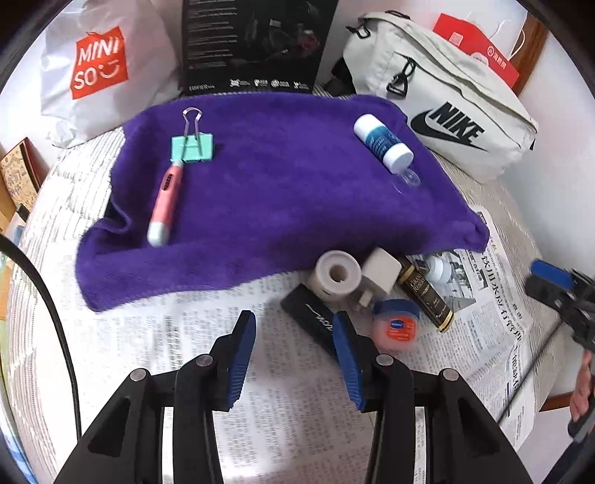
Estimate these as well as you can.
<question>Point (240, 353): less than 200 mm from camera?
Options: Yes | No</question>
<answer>Yes</answer>
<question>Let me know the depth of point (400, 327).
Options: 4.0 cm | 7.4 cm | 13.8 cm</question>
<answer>13.8 cm</answer>
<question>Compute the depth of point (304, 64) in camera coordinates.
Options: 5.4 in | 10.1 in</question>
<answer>10.1 in</answer>
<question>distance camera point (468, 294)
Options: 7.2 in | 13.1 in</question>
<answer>7.2 in</answer>
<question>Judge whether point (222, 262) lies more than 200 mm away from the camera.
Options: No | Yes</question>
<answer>No</answer>
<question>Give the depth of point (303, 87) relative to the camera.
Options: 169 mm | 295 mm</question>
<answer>295 mm</answer>
